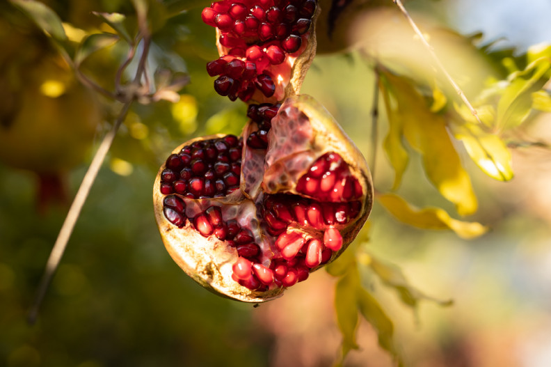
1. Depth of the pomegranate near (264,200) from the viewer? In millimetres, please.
The camera is separated from the pomegranate near (264,200) by 254 millimetres.
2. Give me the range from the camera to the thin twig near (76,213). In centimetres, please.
The thin twig near (76,213) is at a depth of 25.0 centimetres.
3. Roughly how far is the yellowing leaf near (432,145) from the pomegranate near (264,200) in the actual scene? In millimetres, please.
The yellowing leaf near (432,145) and the pomegranate near (264,200) sit about 82 millimetres from each other.
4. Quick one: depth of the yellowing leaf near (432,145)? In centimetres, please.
The distance from the camera to the yellowing leaf near (432,145) is 28.5 centimetres.
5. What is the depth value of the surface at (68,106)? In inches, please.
The camera sees the surface at (68,106) at a depth of 13.5 inches.
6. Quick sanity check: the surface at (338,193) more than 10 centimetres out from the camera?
Yes.
